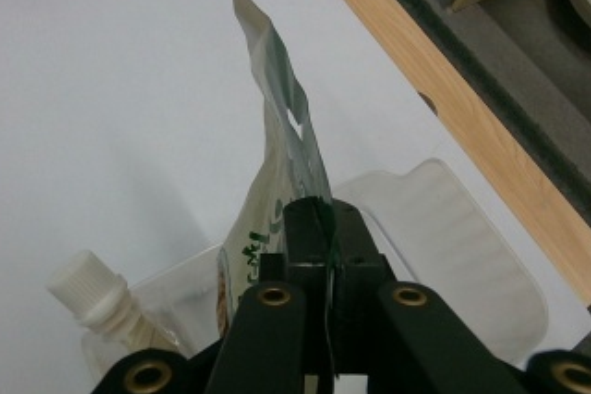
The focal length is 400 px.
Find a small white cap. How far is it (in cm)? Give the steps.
Position in the image: (85, 283)
Edge pixels: (64, 264), (111, 311)
Apparent size = sqrt((111 - 64)^2 + (311 - 264)^2) = 66 px
True size: about 2.0 cm
Distance = focal length * true size / apparent size = 400 * 2.0 / 66 = 12.1 cm
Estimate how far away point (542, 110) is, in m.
1.30
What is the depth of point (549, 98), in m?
1.32
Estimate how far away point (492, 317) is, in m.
0.27
